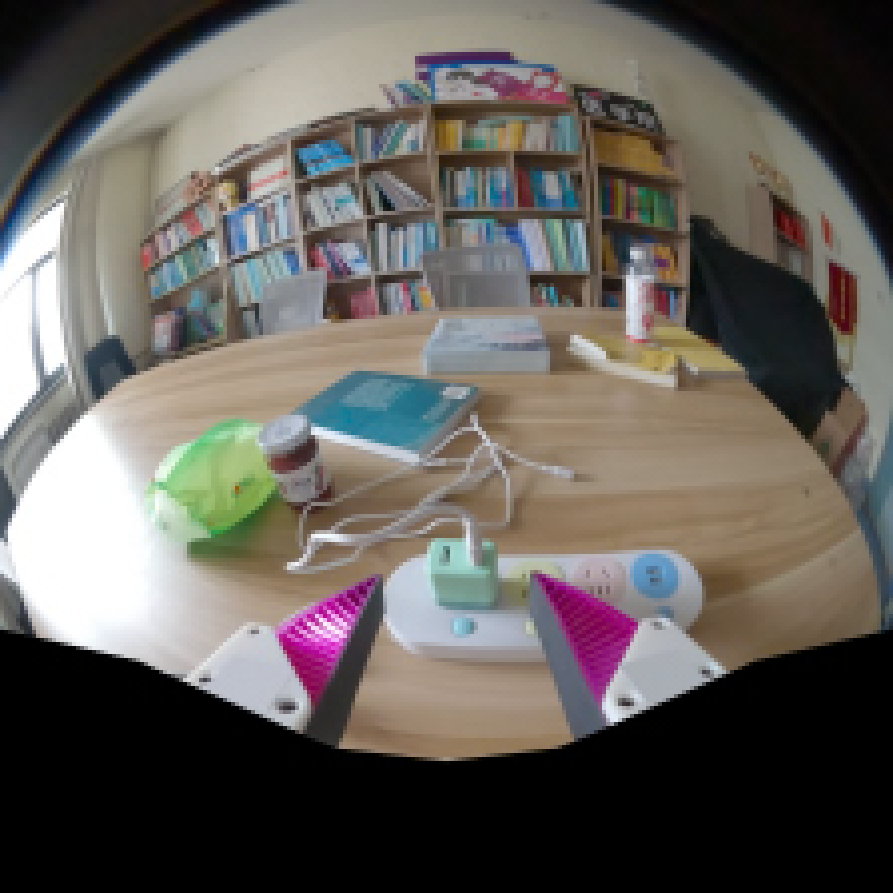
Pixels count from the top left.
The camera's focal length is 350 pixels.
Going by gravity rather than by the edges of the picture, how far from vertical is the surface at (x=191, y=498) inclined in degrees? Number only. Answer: 47
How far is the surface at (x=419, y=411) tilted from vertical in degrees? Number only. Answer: 89
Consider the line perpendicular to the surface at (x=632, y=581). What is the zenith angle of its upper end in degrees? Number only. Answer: 2
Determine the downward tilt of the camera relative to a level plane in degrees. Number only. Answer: 36
